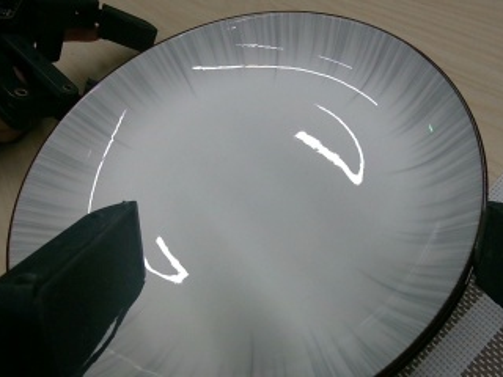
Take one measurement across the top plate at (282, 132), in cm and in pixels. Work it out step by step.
Real size ~ 20.3 cm
Edges: (23, 192), (485, 196)
Size in the image = sqrt((485 - 23)**2 + (196 - 192)**2) = 462 px
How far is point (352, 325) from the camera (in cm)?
13.4
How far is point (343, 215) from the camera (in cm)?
16.2
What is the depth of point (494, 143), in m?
0.170
